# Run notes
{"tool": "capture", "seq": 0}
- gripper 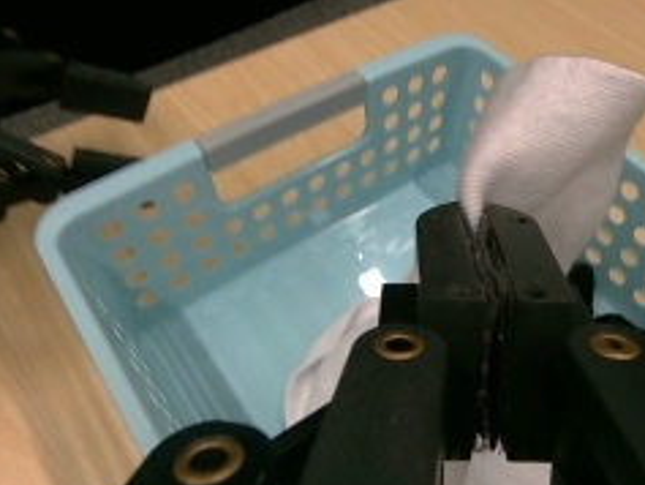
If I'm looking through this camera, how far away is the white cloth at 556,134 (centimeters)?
11.9 centimeters.

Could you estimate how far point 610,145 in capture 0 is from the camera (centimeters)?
12.6 centimeters.

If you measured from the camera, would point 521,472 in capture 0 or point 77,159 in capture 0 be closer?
Point 521,472 in capture 0.

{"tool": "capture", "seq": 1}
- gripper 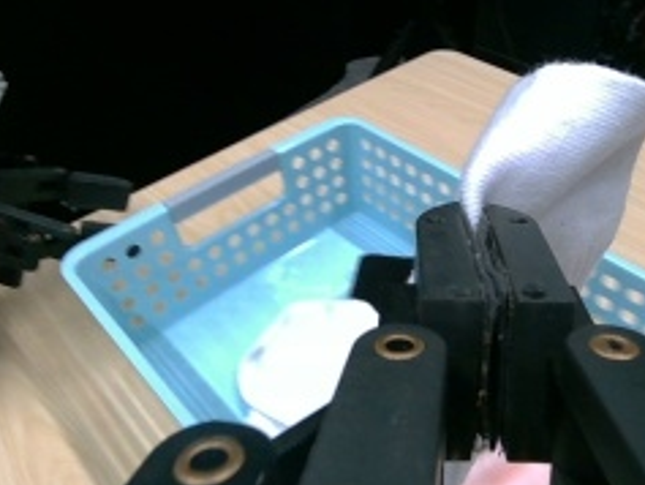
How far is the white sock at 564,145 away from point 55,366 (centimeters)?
36.7 centimeters.

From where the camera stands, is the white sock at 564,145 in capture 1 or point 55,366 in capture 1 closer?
The white sock at 564,145 in capture 1.

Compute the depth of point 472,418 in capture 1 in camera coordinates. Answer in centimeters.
8.1 centimeters.

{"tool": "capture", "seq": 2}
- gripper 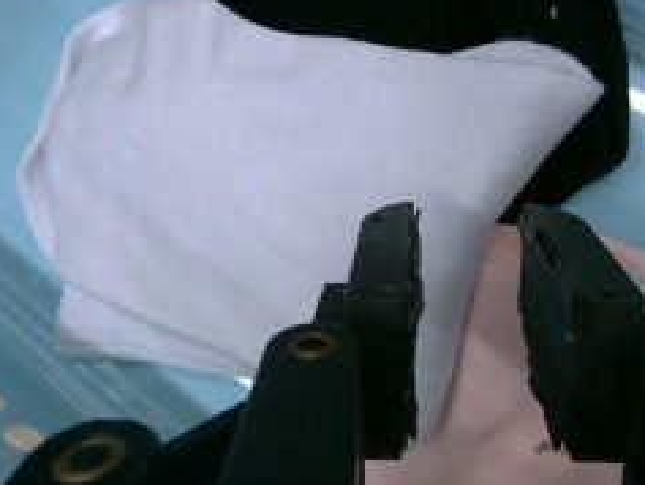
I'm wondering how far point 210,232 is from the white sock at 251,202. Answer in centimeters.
1.3 centimeters.

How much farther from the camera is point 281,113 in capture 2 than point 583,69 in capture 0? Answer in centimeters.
2.3 centimeters.

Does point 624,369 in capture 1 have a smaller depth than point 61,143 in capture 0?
Yes.

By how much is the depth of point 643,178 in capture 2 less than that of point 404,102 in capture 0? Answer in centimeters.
14.8 centimeters.

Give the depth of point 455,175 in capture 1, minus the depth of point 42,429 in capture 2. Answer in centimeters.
19.3 centimeters.

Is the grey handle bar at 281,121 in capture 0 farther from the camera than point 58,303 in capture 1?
No.

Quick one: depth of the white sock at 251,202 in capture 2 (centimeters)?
14.0 centimeters.

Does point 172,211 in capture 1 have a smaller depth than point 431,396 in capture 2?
No.

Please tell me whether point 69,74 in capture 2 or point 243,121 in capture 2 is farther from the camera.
Point 69,74 in capture 2.

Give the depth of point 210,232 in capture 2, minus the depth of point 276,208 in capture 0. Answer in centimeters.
-14.0 centimeters.

